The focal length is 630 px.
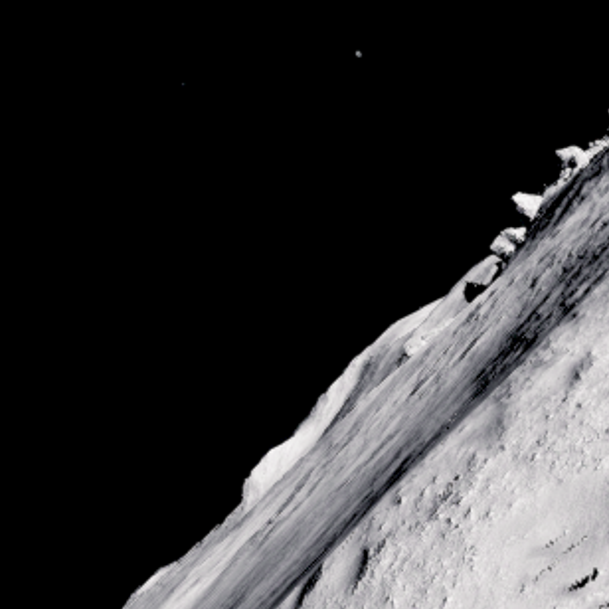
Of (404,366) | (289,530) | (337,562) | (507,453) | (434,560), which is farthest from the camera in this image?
(404,366)

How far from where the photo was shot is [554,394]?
6.79m

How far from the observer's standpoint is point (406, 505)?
281 inches

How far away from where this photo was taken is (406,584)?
19.2ft

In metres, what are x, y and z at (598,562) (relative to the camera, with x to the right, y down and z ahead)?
(2.19, 1.93, 4.32)

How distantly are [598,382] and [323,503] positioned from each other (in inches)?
461

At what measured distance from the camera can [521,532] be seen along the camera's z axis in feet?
17.2

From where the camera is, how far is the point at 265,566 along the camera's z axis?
15207 millimetres

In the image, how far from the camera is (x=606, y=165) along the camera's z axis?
31.1 metres

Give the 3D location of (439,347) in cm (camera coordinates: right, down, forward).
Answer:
(560, 176, 2504)

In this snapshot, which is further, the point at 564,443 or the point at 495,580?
the point at 564,443

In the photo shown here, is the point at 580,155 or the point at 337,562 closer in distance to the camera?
the point at 337,562

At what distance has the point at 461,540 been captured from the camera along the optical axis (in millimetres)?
5788

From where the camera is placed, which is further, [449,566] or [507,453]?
[507,453]

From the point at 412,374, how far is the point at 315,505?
842 centimetres

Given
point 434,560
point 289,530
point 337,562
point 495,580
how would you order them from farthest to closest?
point 289,530
point 337,562
point 434,560
point 495,580

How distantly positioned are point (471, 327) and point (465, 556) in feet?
60.3

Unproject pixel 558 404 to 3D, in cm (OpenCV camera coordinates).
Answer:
(282, 111, 655)

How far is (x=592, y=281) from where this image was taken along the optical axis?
11019mm

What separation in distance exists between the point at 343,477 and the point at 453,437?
11.0 meters

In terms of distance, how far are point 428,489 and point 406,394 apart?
15.7 m

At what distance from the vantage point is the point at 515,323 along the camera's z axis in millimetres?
15770

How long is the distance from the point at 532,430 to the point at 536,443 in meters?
0.30
